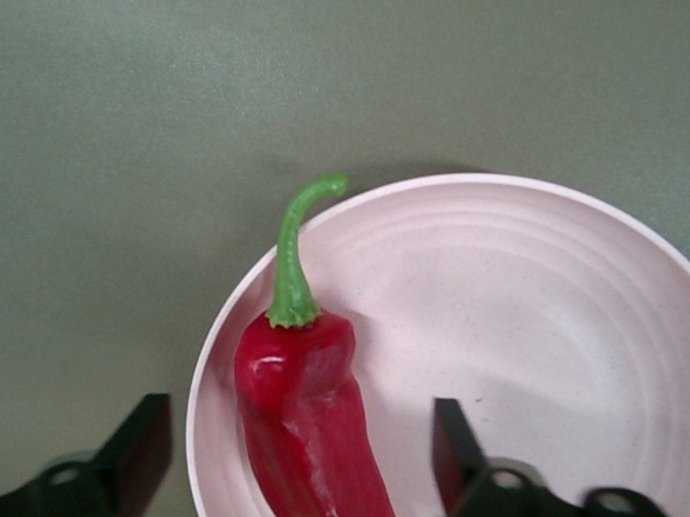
Prompt: In a left-right mirrored copy of this photo, which side shows the pink plate at (x=578, y=353), left or right?
Response: left

Prompt: If someone accidentally deleted half the image and the part of the pink plate at (x=578, y=353) survived, which half went, left or right?
Response: left

